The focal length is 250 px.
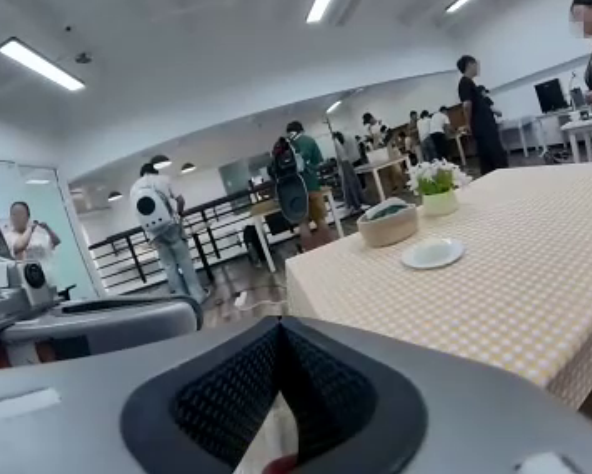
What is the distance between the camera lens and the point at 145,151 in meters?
3.226

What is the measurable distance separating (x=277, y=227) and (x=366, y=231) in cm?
306.7

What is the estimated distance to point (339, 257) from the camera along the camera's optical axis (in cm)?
79.5

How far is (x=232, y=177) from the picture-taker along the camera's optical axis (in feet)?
14.239

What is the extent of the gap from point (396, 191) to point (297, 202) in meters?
2.773

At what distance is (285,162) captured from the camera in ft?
7.432

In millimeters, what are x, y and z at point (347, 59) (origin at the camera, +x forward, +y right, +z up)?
(3580, 931, 2991)

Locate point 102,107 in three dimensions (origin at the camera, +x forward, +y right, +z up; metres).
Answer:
(2.807, -2.893, 1.809)

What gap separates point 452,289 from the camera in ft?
1.453

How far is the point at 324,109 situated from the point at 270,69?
1.520 meters

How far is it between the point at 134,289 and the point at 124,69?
3.427m

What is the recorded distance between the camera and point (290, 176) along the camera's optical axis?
7.408 feet

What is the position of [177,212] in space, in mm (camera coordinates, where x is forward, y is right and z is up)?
(2472, -1240, 225)

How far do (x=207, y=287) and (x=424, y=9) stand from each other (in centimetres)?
585.9

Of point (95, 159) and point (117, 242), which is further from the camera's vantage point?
point (117, 242)

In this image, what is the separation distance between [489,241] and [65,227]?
4.527 metres

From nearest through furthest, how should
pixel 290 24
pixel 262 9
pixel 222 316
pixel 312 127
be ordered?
pixel 222 316
pixel 262 9
pixel 290 24
pixel 312 127

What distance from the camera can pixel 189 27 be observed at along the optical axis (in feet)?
8.710

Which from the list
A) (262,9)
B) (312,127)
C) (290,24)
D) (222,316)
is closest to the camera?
(222,316)

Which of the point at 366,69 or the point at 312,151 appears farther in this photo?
the point at 366,69

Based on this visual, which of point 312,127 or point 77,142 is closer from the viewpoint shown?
point 77,142

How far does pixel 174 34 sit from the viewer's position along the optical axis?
269.3 centimetres

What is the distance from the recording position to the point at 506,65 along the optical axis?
305.0 centimetres
